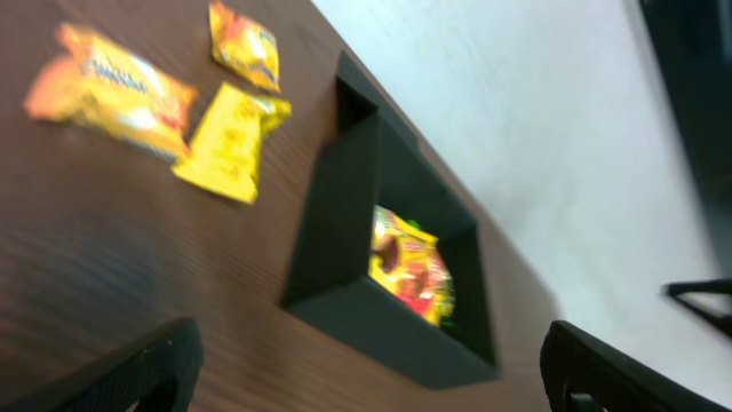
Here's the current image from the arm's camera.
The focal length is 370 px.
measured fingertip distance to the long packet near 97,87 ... 20.2 cm
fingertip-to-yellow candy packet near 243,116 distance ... 21.6 cm
